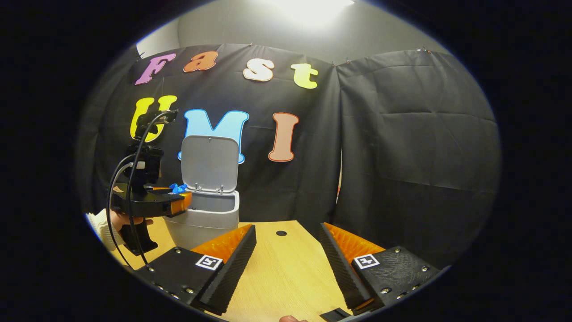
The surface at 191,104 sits 560 millimetres from the camera.
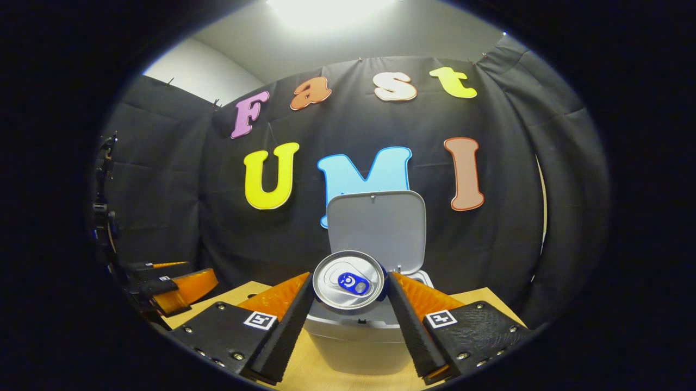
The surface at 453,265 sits 521 millimetres from the camera.
